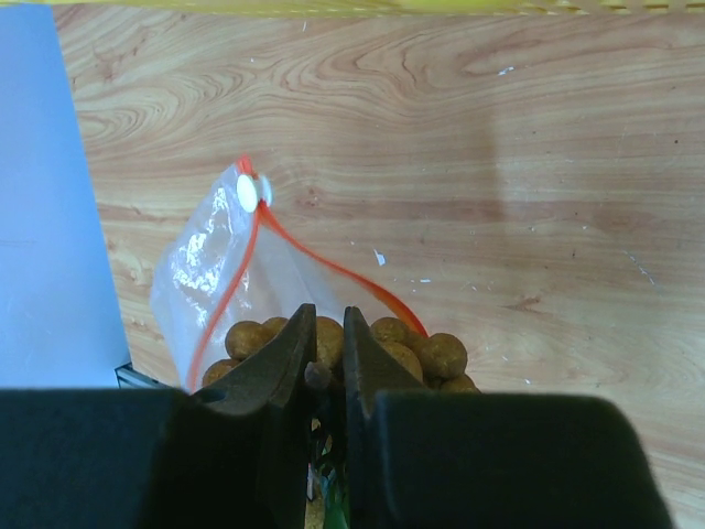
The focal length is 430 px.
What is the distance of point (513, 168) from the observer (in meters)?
0.27

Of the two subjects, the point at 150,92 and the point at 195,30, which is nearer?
the point at 195,30

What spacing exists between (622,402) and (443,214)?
0.17 metres

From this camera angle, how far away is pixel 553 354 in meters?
0.28

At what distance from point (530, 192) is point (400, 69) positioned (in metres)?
0.12

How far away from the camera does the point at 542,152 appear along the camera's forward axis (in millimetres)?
258

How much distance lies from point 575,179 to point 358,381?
0.740 feet

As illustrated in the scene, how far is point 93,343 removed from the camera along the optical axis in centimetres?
67.8

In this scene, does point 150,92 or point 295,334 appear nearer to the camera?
point 295,334

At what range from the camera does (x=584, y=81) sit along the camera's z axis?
236mm

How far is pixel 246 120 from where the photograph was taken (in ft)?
1.30

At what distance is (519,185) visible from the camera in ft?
0.89

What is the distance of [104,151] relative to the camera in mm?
565

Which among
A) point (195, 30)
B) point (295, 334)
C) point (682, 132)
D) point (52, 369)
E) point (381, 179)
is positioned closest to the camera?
point (295, 334)

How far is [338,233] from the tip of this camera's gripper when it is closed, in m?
0.22

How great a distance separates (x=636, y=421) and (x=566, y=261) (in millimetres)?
109

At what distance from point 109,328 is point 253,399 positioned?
2.401ft

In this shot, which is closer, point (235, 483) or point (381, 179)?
point (235, 483)

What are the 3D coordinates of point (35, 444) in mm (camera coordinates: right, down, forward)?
(-23, 13, 31)

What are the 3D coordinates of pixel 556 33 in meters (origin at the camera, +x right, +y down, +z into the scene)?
(0.117, -0.128, 0.238)

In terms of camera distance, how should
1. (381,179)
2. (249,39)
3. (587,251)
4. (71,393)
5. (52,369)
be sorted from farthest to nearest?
(52,369) > (249,39) > (381,179) > (587,251) > (71,393)

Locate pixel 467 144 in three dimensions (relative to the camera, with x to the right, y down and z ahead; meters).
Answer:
(0.078, -0.077, 0.283)

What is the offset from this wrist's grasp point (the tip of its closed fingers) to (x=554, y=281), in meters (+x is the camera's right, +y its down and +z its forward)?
(0.138, -0.007, 0.124)

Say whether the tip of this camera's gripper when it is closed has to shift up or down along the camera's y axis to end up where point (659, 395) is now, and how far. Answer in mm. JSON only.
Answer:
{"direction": "down", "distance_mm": 60}

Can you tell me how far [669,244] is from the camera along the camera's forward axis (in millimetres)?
232

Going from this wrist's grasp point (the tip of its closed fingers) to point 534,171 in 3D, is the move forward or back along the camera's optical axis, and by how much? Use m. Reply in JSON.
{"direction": "forward", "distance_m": 0.114}

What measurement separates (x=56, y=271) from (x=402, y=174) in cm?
57.0
